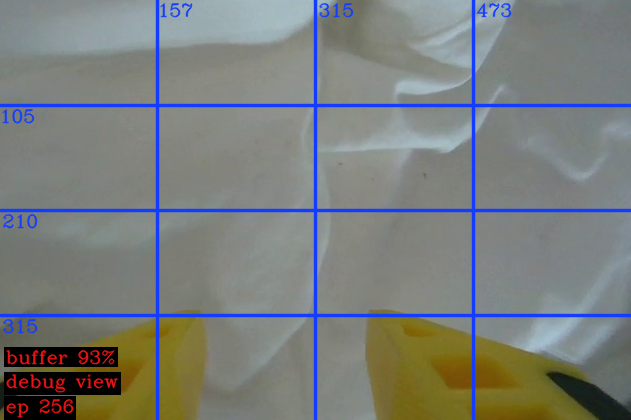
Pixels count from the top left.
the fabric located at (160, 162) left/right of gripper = left
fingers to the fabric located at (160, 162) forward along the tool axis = 10.4 cm
